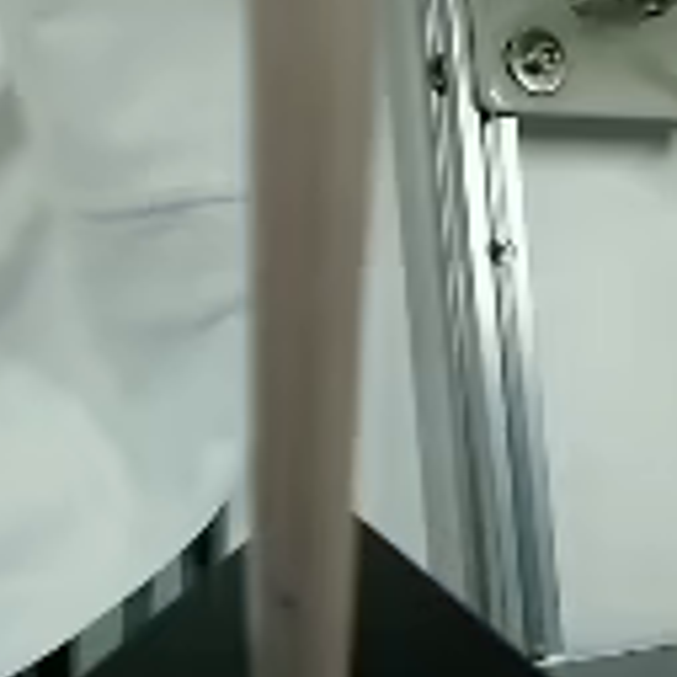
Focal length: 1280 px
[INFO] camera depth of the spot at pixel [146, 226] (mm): 340
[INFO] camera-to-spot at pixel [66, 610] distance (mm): 315
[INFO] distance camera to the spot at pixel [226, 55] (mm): 356
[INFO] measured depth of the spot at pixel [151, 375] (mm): 335
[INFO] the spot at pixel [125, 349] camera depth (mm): 332
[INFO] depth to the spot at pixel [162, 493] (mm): 333
